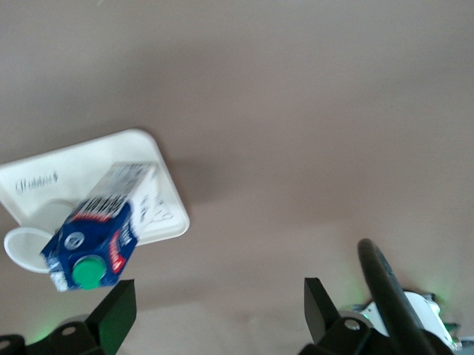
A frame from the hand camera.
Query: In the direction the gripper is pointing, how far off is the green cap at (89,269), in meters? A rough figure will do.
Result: 0.15 m
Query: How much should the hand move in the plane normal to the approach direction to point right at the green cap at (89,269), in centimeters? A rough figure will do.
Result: Left 15 cm, down 6 cm
